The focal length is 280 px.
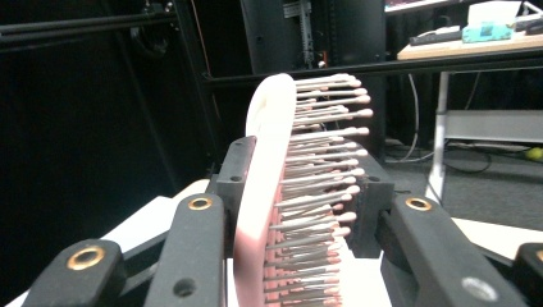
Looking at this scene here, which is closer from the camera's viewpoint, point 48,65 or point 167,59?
point 48,65

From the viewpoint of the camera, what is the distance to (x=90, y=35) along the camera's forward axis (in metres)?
0.957

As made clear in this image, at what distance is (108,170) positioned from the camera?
1128 millimetres

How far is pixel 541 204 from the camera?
1.278m

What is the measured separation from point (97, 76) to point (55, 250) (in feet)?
2.159

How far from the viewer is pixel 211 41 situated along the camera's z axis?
1293 mm

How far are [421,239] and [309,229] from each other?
33 mm

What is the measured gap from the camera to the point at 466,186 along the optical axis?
4.860 feet

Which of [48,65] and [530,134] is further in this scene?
[530,134]

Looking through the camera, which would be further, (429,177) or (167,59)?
(429,177)

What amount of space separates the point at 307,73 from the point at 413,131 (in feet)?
2.880

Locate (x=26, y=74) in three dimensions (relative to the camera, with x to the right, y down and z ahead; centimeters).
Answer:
(-77.4, -24.9, 87.4)

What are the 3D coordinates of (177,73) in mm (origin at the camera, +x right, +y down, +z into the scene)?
(-455, -388, 1350)

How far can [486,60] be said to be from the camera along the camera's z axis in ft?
2.525

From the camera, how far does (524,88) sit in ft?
4.093

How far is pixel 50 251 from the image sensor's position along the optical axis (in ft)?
3.209

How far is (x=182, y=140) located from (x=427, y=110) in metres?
1.289
